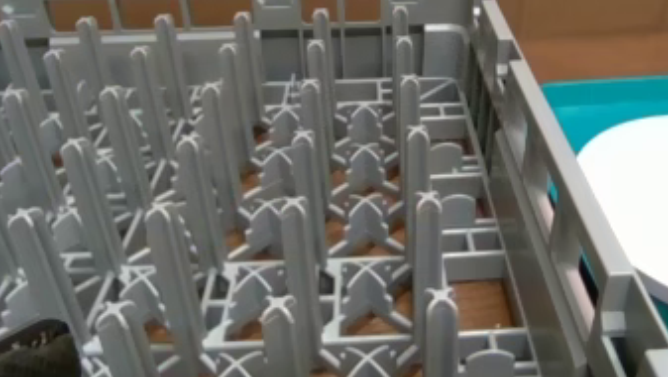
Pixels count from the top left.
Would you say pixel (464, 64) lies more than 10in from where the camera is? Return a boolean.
true
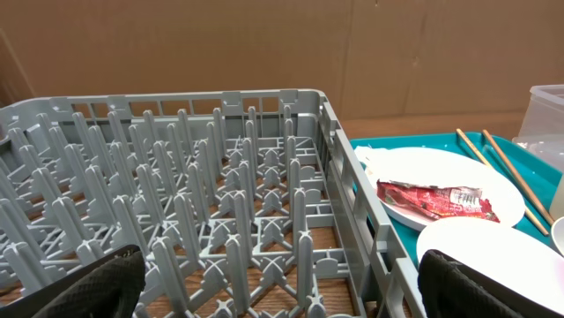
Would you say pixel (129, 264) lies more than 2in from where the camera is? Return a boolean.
true
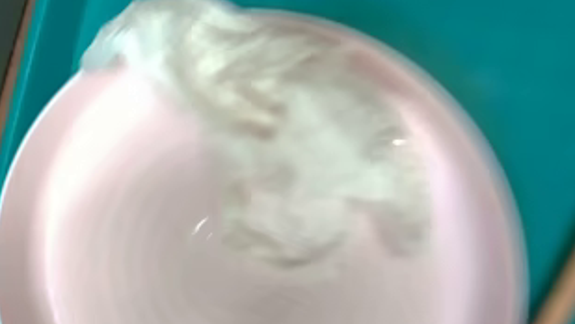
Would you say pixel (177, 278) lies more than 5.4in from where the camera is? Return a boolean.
true
